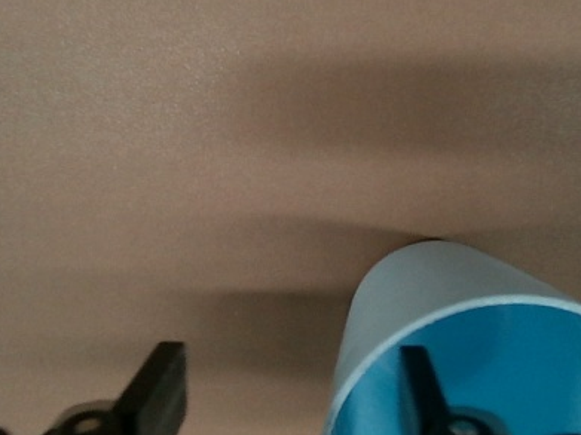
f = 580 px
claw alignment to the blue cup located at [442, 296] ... right by 0.035 metres, up by 0.039 metres
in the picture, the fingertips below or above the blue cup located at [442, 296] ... below
